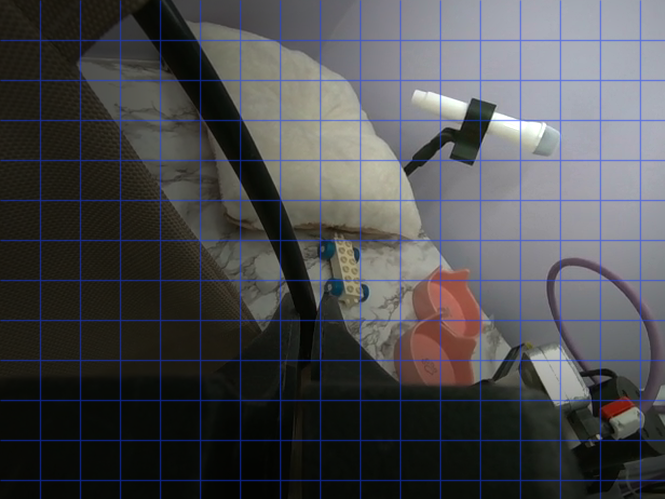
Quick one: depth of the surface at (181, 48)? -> Approx. 2.9 inches
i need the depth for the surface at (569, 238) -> Approx. 28.7 inches
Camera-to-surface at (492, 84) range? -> Approx. 29.0 inches
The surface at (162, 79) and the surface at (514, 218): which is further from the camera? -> The surface at (514, 218)
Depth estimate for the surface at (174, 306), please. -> Approx. 4.8 inches
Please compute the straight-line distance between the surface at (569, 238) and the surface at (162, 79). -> Approx. 28.2 inches
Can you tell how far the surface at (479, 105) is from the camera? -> Approx. 25.5 inches
